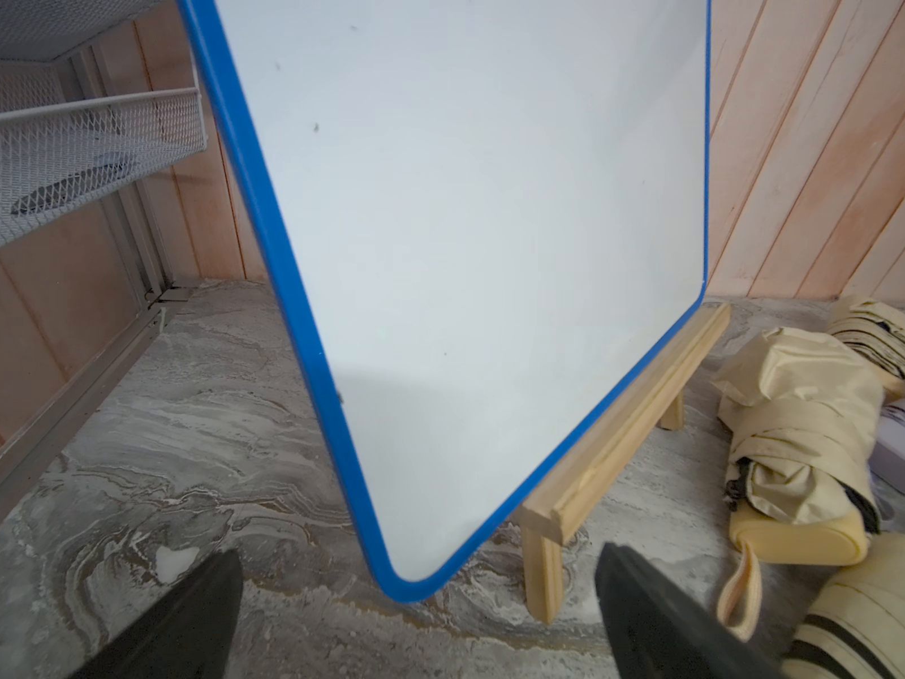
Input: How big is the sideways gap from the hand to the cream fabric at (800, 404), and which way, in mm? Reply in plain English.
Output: The left/right gap between the gripper fingers and the cream fabric at (800, 404) measures 236 millimetres right.
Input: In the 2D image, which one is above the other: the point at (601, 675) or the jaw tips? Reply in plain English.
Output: In the 2D image, the jaw tips are above the point at (601, 675).
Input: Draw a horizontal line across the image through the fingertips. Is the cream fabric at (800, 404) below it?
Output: No.
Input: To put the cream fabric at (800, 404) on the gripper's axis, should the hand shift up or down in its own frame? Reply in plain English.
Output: To aim directly at the cream fabric at (800, 404), the end effector must shift, in its own frame, down.
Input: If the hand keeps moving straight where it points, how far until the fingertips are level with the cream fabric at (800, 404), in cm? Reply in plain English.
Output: In the pointing direction, the distance still to close between the jaws and the cream fabric at (800, 404) is 13.2 centimetres.
